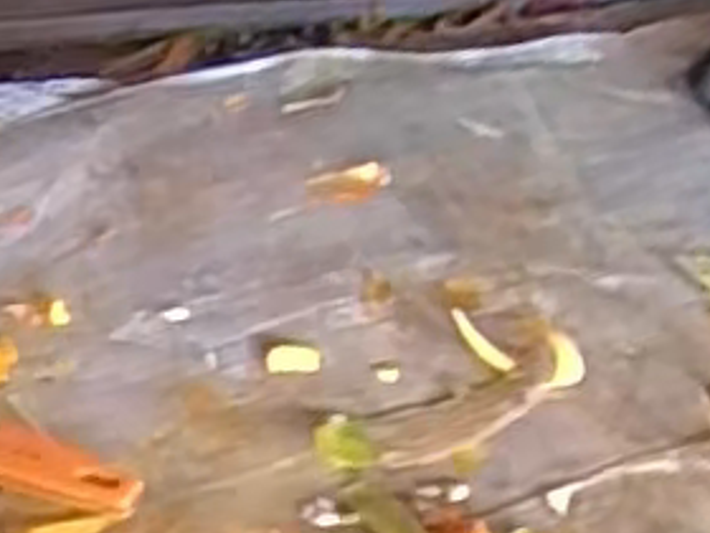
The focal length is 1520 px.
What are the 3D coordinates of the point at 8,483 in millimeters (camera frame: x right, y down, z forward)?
(-143, 91, 629)

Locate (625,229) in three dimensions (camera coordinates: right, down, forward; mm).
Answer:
(140, -20, 845)

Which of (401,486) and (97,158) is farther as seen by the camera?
(97,158)

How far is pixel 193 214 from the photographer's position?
803 millimetres

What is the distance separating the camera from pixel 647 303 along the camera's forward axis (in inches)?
31.44

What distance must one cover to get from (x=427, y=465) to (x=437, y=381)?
5.4 cm

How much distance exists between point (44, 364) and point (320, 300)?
0.143 meters

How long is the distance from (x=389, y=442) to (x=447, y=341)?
0.255ft

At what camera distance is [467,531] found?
25.20 inches

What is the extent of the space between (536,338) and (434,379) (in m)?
0.060

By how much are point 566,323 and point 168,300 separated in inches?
7.66

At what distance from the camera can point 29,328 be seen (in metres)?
0.714

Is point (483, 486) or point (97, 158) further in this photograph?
point (97, 158)

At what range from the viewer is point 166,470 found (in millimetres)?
660

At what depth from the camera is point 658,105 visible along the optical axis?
95.8 centimetres

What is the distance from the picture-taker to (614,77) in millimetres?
983

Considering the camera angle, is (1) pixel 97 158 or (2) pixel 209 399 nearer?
(2) pixel 209 399

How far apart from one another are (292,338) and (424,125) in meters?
0.217

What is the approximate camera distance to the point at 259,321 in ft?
2.427

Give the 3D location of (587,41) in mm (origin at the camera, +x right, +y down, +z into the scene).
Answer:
(148, -146, 1018)

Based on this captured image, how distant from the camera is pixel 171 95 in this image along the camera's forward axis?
0.881 meters
